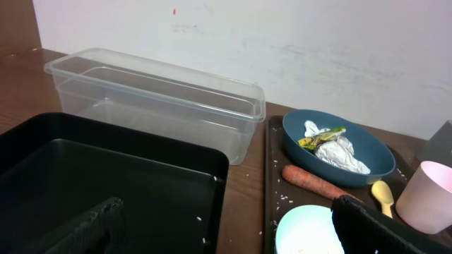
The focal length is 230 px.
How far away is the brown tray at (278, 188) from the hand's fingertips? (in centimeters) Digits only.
26.7
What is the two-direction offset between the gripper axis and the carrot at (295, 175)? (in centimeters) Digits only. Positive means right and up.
(10.3, -14.5)
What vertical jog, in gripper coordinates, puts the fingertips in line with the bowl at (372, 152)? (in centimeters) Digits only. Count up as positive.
-16.0
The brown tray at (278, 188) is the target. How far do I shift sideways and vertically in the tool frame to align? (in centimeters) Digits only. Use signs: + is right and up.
(7.7, -16.1)
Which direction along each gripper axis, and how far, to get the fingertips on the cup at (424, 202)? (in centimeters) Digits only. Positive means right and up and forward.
(26.7, -15.3, 16.1)
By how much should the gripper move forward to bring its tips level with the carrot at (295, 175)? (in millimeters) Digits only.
209
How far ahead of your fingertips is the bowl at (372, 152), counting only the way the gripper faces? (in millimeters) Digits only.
296
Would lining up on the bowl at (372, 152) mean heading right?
Yes.
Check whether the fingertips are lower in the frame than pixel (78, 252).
No.
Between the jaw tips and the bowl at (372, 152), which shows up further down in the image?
The jaw tips.
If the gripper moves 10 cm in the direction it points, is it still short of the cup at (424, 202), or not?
Yes.
